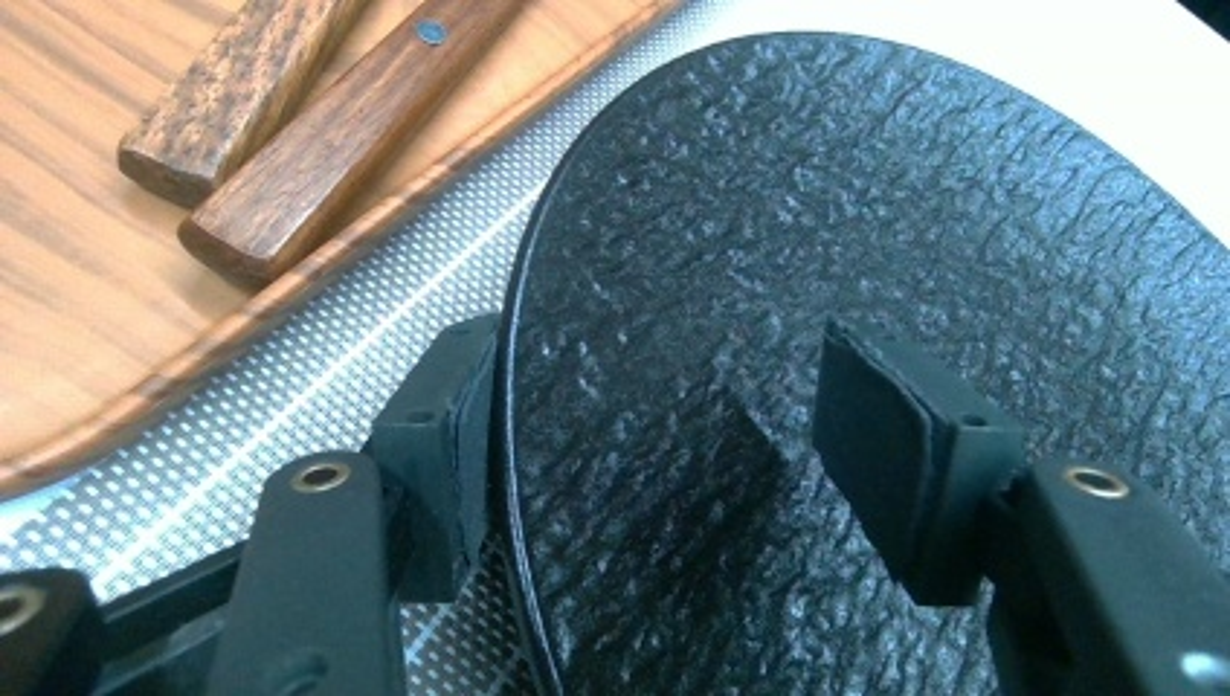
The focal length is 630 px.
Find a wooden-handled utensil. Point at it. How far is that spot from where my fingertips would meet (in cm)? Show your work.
Where the fingertips would meet: at (663, 384), depth ~ 11.2 cm
Wooden-handled utensil: at (262, 221), depth ~ 9.4 cm
Ahead = object depth - fingertip depth = 9.4 - 11.2 = -1.8 cm
Right of the fingertips ~ -6.2 cm
Down from the fingertips ~ -2.6 cm
Total distance = sqrt(ahead**2 + right**2 + down**2) = sqrt((-1.8)**2 + (-6.2)**2 + (-2.6)**2) = 7.0 cm
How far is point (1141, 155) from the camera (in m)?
0.23
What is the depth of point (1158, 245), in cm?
16.6
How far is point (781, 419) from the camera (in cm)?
11.4
